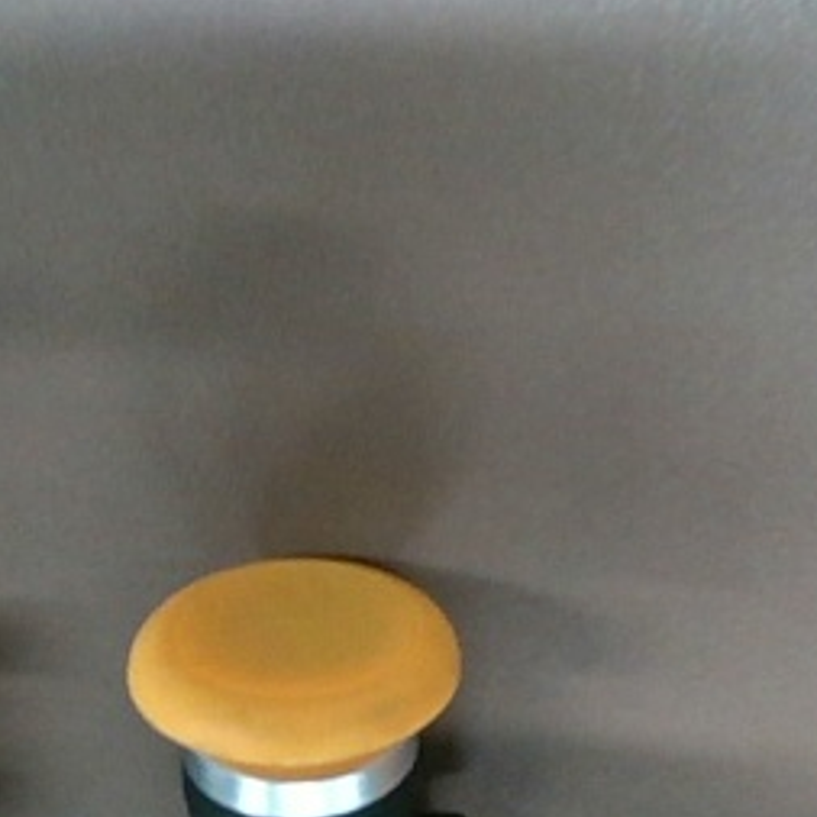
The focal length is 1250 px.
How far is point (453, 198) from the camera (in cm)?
14.2
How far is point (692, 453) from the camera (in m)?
0.15
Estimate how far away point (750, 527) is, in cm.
15.6
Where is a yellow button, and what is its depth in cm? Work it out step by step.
Pixel: (289, 670)
Endpoints: (130, 668), (456, 668)
Size in the image = 456 - 130 = 326 px
Physical size ≈ 3.7 cm
Depth = focal length · physical size / size in the image = 1250 · 3.7 / 326 = 14.2 cm
